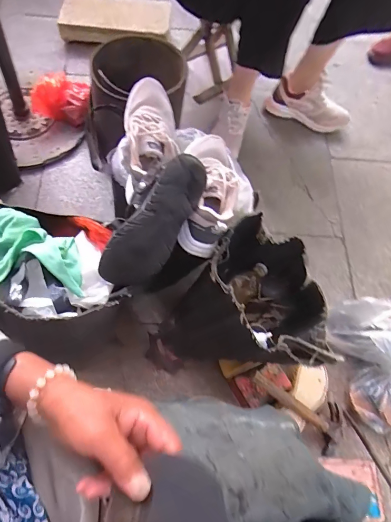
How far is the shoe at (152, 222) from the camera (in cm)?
60.1
